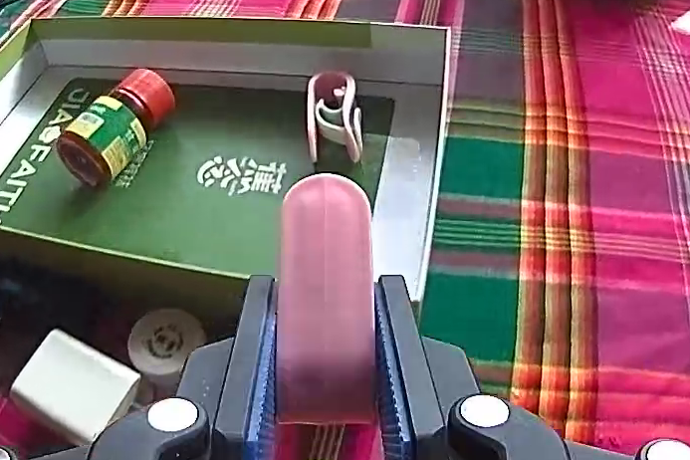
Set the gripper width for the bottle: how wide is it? About 3.3 centimetres
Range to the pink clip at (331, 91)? About 28.2 centimetres
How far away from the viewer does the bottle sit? About 25.6 centimetres
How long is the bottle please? About 6.2 centimetres
